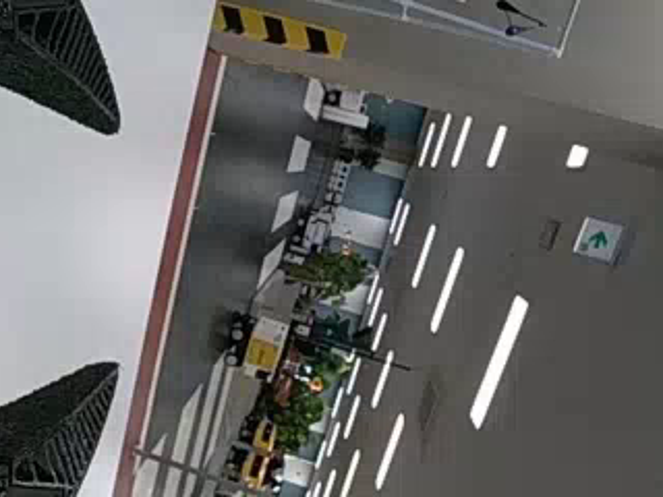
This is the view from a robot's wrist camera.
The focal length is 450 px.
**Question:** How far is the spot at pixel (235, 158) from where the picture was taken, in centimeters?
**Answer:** Roughly 375.5 centimeters from the viewpoint.

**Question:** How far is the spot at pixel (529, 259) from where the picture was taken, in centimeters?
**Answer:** Roughly 416.4 centimeters from the viewpoint.

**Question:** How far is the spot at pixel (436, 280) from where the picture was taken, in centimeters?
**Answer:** Roughly 727.1 centimeters from the viewpoint.

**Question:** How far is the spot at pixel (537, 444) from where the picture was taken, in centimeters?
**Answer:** Roughly 316.8 centimeters from the viewpoint.

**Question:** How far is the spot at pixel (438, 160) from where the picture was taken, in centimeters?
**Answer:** Roughly 998.3 centimeters from the viewpoint.

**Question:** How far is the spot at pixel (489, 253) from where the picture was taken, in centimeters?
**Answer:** Roughly 522.8 centimeters from the viewpoint.

